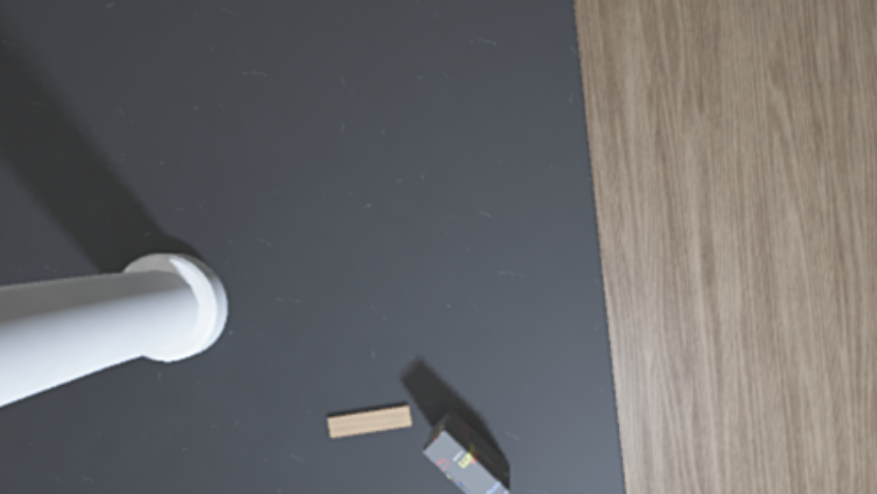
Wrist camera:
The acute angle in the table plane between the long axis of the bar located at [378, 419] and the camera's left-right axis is 10°.
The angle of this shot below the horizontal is 82°.
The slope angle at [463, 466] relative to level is 1°.
